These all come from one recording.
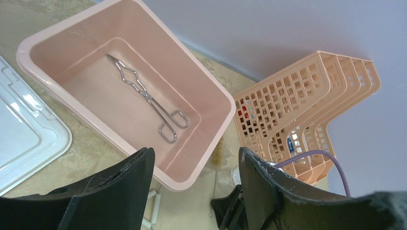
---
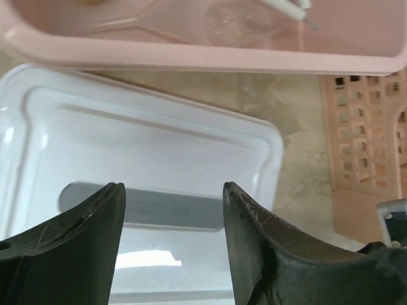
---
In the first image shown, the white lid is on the left.
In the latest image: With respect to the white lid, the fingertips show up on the right side of the frame.
